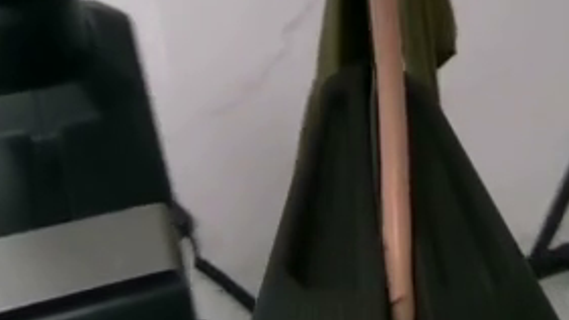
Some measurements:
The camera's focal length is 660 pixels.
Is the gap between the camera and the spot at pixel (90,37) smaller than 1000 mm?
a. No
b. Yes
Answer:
b
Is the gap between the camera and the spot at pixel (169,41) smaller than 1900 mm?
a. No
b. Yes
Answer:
b
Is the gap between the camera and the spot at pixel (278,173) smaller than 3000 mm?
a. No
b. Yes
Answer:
b
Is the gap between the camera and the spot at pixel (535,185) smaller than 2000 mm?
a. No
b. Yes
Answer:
b
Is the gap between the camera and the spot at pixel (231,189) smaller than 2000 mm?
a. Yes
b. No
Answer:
a
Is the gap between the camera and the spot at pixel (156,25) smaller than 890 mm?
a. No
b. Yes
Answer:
a
